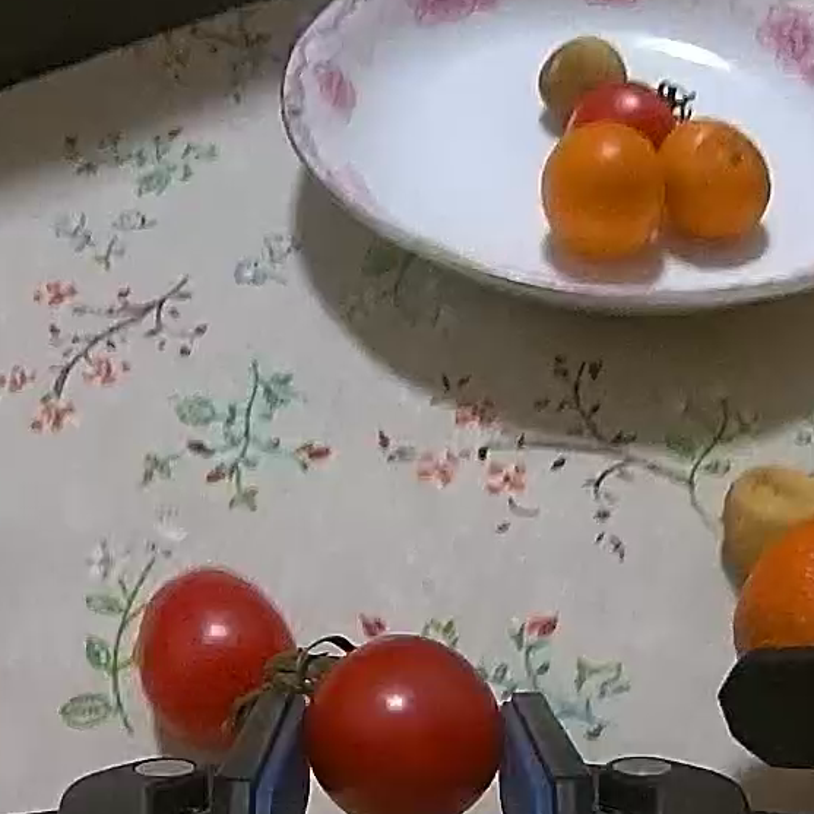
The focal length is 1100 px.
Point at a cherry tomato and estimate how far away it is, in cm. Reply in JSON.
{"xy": [645, 108], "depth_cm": 28.5}
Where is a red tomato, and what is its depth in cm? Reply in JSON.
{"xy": [401, 728], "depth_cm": 14.2}
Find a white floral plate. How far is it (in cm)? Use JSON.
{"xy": [409, 88], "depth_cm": 32.3}
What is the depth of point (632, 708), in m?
0.209
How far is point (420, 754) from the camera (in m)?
0.142
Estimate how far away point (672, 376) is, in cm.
26.3
